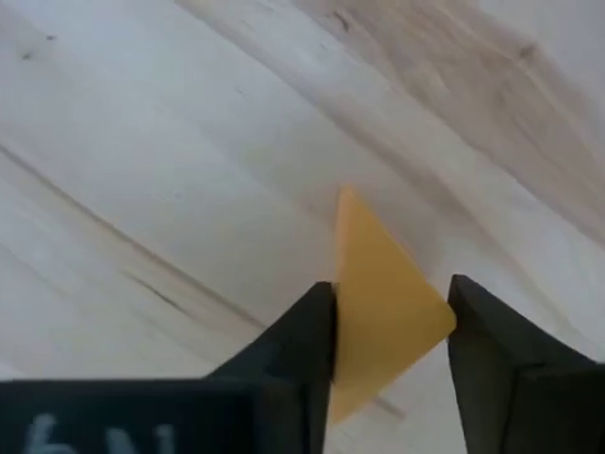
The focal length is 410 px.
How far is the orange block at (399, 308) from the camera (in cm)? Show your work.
Physical size: about 2.6 cm
Endpoints: (336, 306), (452, 310)
Size in the image = sqrt((452 - 336)^2 + (310 - 306)^2) = 116 px
Distance = focal length * physical size / size in the image = 410 * 2.6 / 116 = 9.2 cm
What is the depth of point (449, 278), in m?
0.121
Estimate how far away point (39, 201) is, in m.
0.111
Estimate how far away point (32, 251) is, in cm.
11.3
